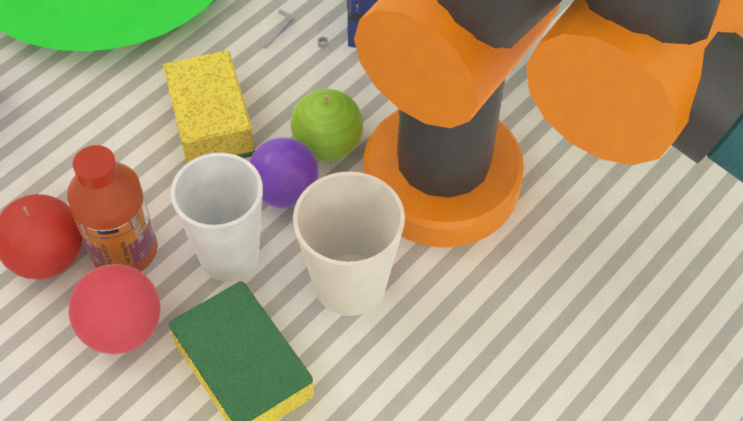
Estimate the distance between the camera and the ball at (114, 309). 78.2 centimeters.
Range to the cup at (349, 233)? 85.7 centimeters.
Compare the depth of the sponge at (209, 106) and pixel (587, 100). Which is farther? The sponge at (209, 106).
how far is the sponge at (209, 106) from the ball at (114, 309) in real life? 21.0 centimeters.
